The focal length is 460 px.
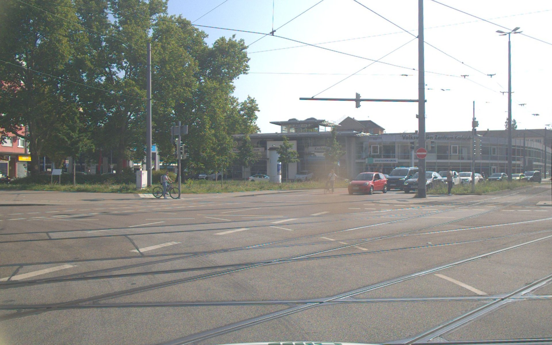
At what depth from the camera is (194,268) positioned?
718 cm

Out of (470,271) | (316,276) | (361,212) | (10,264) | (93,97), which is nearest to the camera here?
(316,276)

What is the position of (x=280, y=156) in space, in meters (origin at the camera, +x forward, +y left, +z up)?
(46.81, -0.02, 1.24)

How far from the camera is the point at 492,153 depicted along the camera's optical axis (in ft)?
260

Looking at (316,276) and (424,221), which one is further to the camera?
(424,221)

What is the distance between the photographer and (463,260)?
7.85 m

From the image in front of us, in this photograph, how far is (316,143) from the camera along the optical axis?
77161 millimetres

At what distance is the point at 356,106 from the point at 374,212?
1328 cm

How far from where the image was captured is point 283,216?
1577 centimetres

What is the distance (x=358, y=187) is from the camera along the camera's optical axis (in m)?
31.3

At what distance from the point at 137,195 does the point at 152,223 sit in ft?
50.8

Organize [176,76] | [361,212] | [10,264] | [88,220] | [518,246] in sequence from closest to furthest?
[10,264] → [518,246] → [88,220] → [361,212] → [176,76]

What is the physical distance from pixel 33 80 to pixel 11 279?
4269 cm

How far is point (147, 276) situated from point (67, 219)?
853cm

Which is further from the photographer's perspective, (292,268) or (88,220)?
(88,220)

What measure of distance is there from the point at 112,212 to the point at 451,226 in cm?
1118

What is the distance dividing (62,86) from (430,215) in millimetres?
41995

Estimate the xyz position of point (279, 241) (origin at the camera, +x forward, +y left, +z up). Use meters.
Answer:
(10.02, 0.04, -1.47)

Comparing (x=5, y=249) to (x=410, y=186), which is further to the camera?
(x=410, y=186)

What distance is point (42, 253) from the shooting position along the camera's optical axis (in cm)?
835

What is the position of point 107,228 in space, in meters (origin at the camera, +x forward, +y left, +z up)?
(12.01, 4.49, -1.46)

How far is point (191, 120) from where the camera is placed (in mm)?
50299

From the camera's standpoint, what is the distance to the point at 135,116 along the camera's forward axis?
4450 cm
